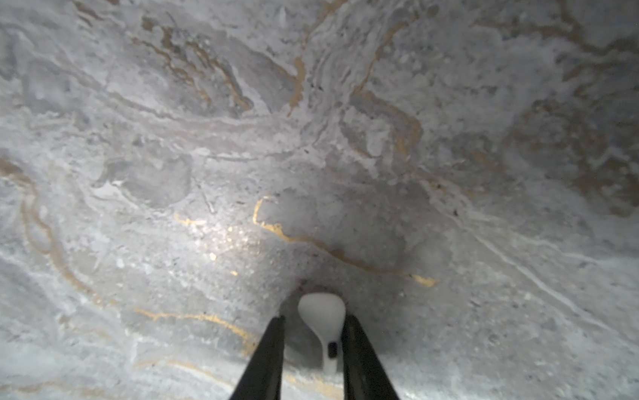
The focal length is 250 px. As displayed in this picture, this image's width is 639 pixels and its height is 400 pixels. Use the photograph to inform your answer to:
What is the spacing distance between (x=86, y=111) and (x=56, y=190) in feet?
0.10

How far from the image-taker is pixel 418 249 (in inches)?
3.59

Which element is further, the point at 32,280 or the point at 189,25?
the point at 32,280

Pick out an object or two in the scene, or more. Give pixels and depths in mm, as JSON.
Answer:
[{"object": "earbud", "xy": [322, 309], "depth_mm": 93}]

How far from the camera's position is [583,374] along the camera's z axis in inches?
4.00

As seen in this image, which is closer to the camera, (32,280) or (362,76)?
(362,76)

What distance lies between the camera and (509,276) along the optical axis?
0.304ft

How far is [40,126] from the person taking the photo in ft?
0.27

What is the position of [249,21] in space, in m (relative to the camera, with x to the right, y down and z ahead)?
(-0.022, -0.051, 0.074)

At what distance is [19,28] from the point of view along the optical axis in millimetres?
76

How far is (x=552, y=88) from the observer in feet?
0.25

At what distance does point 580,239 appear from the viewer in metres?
0.09

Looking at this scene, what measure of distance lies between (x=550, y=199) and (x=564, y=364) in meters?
0.06

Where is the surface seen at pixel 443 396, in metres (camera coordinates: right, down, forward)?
(0.049, 0.073, 0.106)

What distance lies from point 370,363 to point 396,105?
0.233 feet

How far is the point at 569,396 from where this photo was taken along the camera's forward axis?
104 mm

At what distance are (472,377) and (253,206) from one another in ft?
0.34
